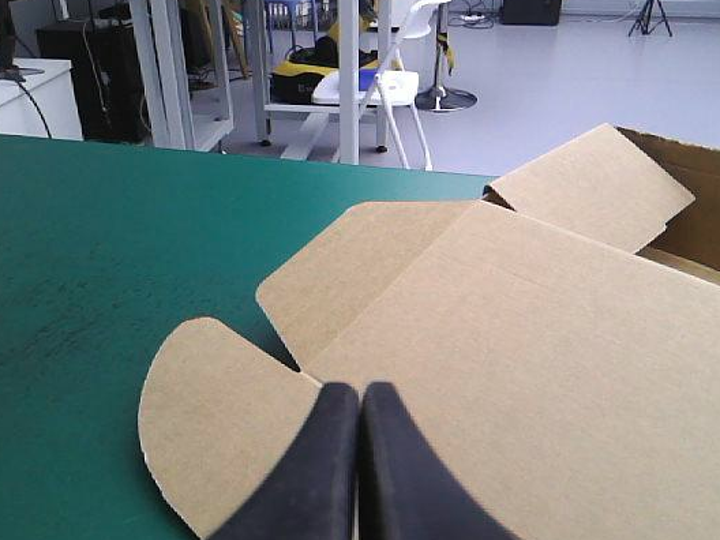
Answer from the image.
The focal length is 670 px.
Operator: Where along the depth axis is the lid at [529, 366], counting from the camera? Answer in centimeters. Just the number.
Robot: 37.6
